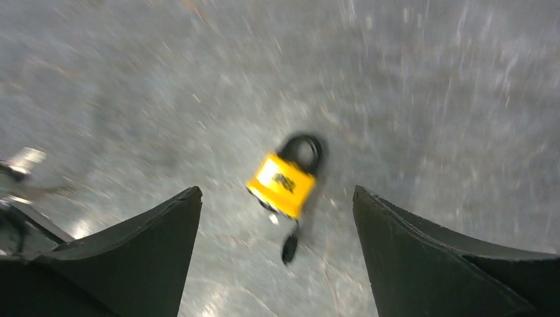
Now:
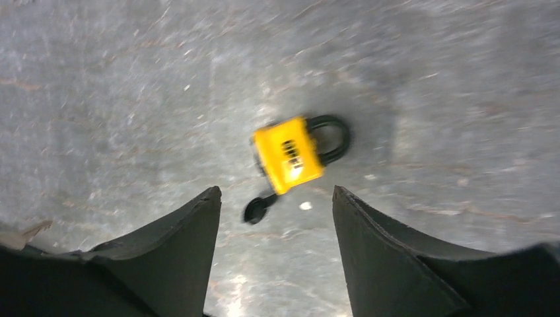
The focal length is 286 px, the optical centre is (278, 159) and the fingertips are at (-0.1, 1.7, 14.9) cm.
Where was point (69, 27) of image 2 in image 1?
[111, 30]
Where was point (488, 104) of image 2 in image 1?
[436, 155]
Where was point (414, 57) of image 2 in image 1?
[382, 107]
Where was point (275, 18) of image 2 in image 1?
[278, 54]
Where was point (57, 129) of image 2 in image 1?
[78, 111]
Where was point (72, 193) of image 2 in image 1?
[75, 171]
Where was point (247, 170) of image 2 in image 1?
[231, 176]
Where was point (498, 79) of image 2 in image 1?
[446, 137]
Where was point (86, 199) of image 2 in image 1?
[86, 178]
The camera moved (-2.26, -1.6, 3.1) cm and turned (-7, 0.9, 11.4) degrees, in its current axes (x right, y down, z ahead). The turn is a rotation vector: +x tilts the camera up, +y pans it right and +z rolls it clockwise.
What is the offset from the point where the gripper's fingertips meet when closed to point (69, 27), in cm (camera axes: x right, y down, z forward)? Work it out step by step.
Same point in image 1: (111, 30)
Lens distortion: small
Without the rotation = (111, 30) rotated by (7, -0.9, -11.4) degrees = (67, 24)
Parallax in y = 24 − 27 = -3 px, too small to triangulate
Estimated depth ≈ 25.1 cm
Right of the camera ≈ -18.6 cm
Down from the camera ≈ -11.8 cm
From the fingertips = (right, down, depth) − fingertips = (-18.6, -11.8, 25.1) − (-0.1, 1.7, 14.9) = (-18.5, -13.5, 10.2) cm
Between the fingers? no
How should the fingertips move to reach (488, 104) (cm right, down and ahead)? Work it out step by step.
Same point in image 1: (436, 155)
Lens distortion: small
Without the rotation = (436, 155) rotated by (7, -0.9, -11.4) degrees = (425, 89)
Parallax in x = 425 − 488 = -63 px
Pixels from centre = 425 − 278 = 147 px
Depth = (focal length × move right − pixels from centre × move ahead) ÷ parallax = (286 × (-2.26) − 147 × 3.1) ÷ (-63) = (-646.36 − 455.7) ÷ (-63) = -1102.06 ÷ (-63) = 17.5 cm
Right of the camera ≈ 13.0 cm
Down from the camera ≈ -3.4 cm
From the fingertips = (right, down, depth) − fingertips = (13.0, -3.4, 17.5) − (-0.1, 1.7, 14.9) = (13.1, -5.1, 2.6) cm
Between the fingers? no
